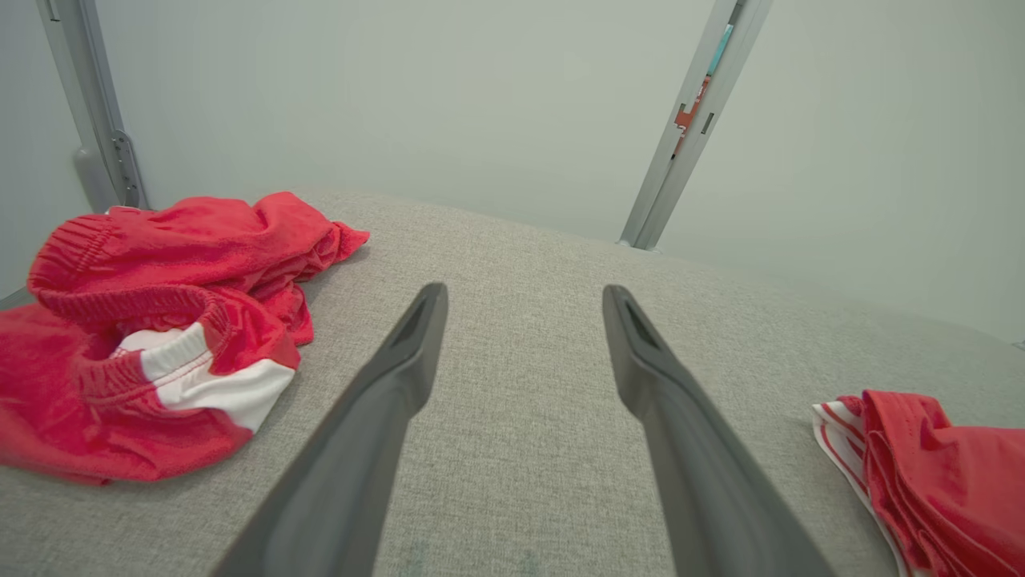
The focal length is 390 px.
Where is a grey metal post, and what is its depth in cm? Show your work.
Position in the image: (694, 120)
Endpoints: (673, 111), (714, 129)
Span in the image = sqrt((714 - 673)^2 + (129 - 111)^2) = 45 px
True span: about 7.7 cm
Depth = focal length * true span / span in the image = 390 * 7.7 / 45 = 66.7 cm
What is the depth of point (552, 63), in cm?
60.8
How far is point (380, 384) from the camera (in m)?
0.075
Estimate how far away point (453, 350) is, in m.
0.248
